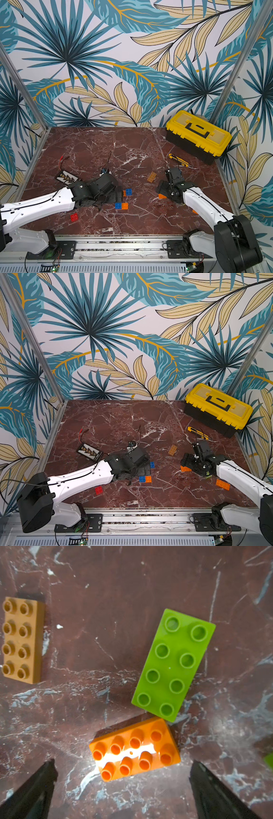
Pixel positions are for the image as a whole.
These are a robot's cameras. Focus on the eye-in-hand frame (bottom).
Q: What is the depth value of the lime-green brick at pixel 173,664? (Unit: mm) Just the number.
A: 105
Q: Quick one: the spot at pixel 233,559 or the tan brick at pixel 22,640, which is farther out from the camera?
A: tan brick at pixel 22,640
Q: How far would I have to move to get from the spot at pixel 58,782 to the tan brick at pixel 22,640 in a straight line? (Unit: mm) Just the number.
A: 129
